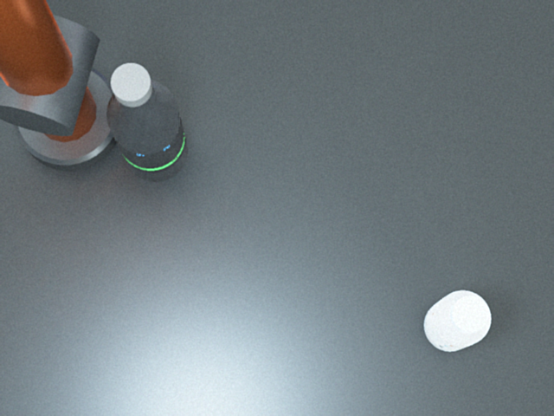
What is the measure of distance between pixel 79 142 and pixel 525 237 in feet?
1.398

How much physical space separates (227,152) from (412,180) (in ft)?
0.583

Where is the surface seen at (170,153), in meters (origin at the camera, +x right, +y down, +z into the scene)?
(-0.093, -0.048, 1.068)

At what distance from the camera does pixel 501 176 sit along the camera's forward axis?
1.154 m

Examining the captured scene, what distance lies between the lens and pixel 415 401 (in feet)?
3.657

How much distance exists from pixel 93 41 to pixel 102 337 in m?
0.284

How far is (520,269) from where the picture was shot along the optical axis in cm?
113.8

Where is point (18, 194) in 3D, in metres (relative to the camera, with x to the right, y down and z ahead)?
(-0.243, -0.013, 1.145)

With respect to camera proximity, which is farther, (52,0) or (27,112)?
(52,0)

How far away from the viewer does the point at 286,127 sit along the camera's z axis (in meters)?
1.160

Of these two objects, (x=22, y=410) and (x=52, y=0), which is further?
(x=52, y=0)

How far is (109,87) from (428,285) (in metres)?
0.350

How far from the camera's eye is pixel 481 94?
1168mm

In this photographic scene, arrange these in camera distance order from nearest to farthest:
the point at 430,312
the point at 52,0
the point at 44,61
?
1. the point at 44,61
2. the point at 430,312
3. the point at 52,0

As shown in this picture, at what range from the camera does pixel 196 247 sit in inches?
44.80

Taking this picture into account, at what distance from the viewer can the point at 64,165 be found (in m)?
1.123

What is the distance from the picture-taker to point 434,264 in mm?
1138
